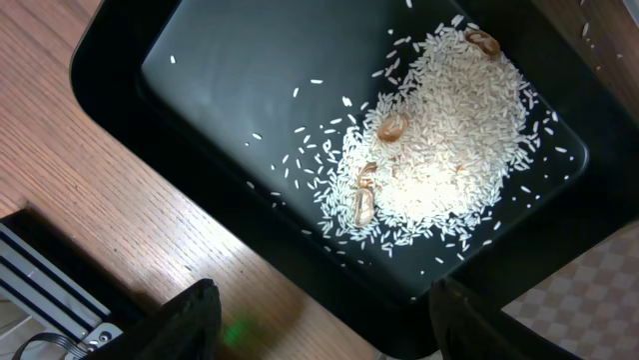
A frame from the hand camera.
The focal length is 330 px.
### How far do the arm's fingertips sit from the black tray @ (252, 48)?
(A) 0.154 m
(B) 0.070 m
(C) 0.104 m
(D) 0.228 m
A

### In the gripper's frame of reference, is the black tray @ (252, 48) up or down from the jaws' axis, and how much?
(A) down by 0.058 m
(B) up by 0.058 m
B

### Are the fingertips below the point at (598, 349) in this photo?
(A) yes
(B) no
B

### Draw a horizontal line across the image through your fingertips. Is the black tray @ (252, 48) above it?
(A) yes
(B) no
A

